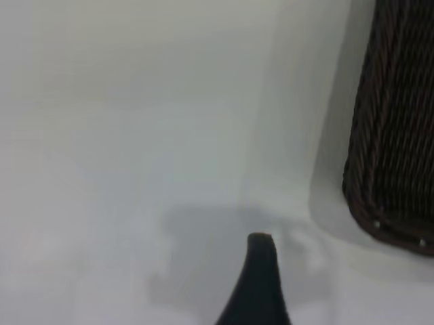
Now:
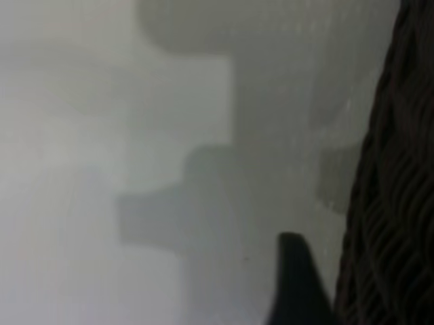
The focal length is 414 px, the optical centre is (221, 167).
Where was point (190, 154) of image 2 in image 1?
[300, 68]
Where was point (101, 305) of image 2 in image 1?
[254, 129]
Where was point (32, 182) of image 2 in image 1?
[237, 73]
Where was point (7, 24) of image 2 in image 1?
[242, 18]
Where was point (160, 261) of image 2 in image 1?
[282, 111]
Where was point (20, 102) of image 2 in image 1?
[240, 44]
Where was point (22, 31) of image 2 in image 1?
[246, 20]
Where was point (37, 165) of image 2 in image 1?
[240, 67]
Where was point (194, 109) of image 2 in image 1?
[304, 52]
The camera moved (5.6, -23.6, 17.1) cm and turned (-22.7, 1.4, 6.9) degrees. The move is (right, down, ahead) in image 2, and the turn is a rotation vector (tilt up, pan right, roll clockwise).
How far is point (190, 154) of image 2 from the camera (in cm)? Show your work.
Same point in image 1: (300, 68)
Lens distortion: small
Without the rotation = (300, 68) rotated by (22.7, -1.4, -6.9) degrees = (279, -145)
Shift in y = -145 - 154 = -299 px
Pixels from centre = -145 - 167 = -312 px
Depth = (focal length × move down - pixels from centre × move ahead) / shift = (414 × (-23.6) - (-312) × 17.1) / (-299) = (-9770.4 - (-5335.2)) / (-299) = -4435.2 / (-299) = 14.8 cm
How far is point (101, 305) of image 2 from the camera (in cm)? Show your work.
Same point in image 1: (254, 129)
Lens distortion: small
Without the rotation = (254, 129) rotated by (22.7, -1.4, -6.9) degrees = (231, -56)
Shift in y = -56 - 305 = -361 px
Pixels from centre = -56 - 167 = -223 px
Depth = (focal length × move down - pixels from centre × move ahead) / shift = (414 × (-23.6) - (-223) × 17.1) / (-361) = (-9770.4 - (-3813.3)) / (-361) = -5957.1 / (-361) = 16.5 cm
